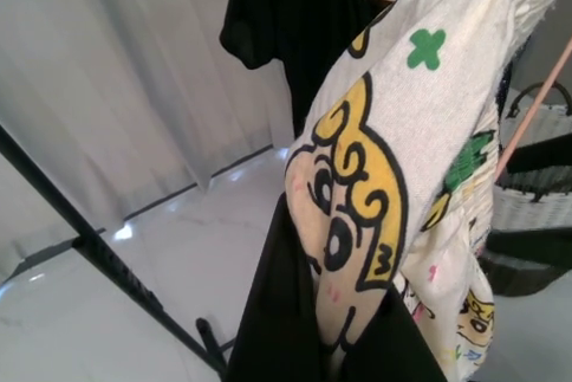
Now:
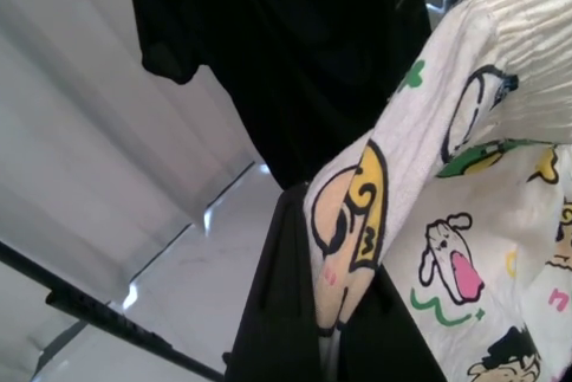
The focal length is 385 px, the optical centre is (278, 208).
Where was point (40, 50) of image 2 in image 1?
out of view
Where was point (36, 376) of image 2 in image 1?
[10, 280]
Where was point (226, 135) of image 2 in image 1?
[259, 109]
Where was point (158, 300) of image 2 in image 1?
[147, 247]
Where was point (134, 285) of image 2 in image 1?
[129, 223]
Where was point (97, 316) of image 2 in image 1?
[111, 268]
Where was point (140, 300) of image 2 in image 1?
[132, 239]
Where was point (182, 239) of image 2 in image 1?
[185, 196]
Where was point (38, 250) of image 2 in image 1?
[48, 165]
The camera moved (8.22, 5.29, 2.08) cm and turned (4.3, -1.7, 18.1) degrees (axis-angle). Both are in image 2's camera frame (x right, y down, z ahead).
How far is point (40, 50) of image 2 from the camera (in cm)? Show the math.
Match in image 1: out of view, so can't triangulate
Depth by eye: about 106.3 cm
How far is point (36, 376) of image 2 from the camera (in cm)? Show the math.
Match in image 1: (10, 280)
Lens distortion: too large to triangulate
Depth by eye: about 148.6 cm
